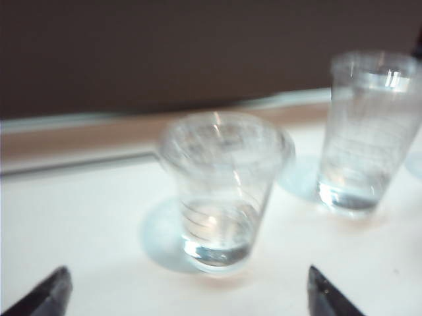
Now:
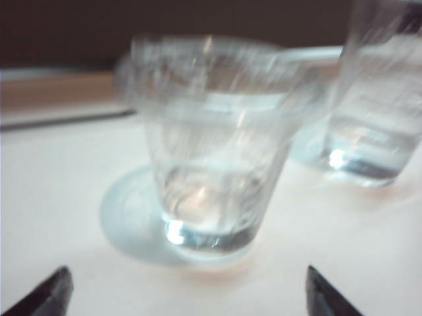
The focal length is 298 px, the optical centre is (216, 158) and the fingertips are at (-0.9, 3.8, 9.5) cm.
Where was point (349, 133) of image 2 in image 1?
[334, 173]
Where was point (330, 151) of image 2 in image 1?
[320, 187]
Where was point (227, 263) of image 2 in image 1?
[229, 272]
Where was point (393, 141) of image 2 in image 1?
[369, 179]
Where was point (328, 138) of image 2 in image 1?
[319, 176]
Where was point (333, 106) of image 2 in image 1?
[322, 148]
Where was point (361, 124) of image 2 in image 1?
[343, 166]
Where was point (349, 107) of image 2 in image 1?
[332, 152]
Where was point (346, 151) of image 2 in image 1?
[333, 187]
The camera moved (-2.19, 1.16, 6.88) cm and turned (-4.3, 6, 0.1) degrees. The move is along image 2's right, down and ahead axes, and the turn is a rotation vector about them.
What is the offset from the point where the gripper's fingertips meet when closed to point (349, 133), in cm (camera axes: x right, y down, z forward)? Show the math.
In image 1: (334, 173)
Lens distortion: small
With the camera's turn undone = (334, 173) rotated by (4.3, -6, -0.1) degrees = (299, 150)
Parallax in x = 299 - 349 = -50 px
Pixels from centre = 299 - 216 = 83 px
Depth = (focal length * move right - pixels from centre * move ahead) / parallax = (298 * (-2.19) - 83 * 6.88) / (-50) = (-652.62 - 571.04) / (-50) = -1223.66 / (-50) = 24.5 cm
Right of the camera = (x - centre x) * depth / focal length = (349 - 216) * 24.5 / 298 = 10.9 cm
Down from the camera = (y - centre y) * depth / focal length = (133 - 158) * 24.5 / 298 = -2.1 cm
Offset = (right, down, depth) - fingertips = (10.9, -2.1, 24.5) - (-0.9, 3.8, 9.5) = (11.8, -5.9, 15.0) cm
Between the fingers? no
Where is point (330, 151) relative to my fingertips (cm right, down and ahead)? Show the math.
In image 1: (320, 187)
Lens distortion: small
With the camera's turn undone = (320, 187) rotated by (4.3, -6, -0.1) degrees = (286, 164)
Parallax in x = 286 - 330 = -44 px
Pixels from centre = 286 - 216 = 70 px
Depth = (focal length * move right - pixels from centre * move ahead) / parallax = (298 * (-2.19) - 70 * 6.88) / (-44) = (-652.62 - 481.6) / (-44) = -1134.22 / (-44) = 25.8 cm
Right of the camera = (x - centre x) * depth / focal length = (330 - 216) * 25.8 / 298 = 9.9 cm
Down from the camera = (y - centre y) * depth / focal length = (151 - 158) * 25.8 / 298 = -0.6 cm
Offset = (right, down, depth) - fingertips = (9.9, -0.6, 25.8) - (-0.9, 3.8, 9.5) = (10.8, -4.4, 16.3) cm
Between the fingers? no
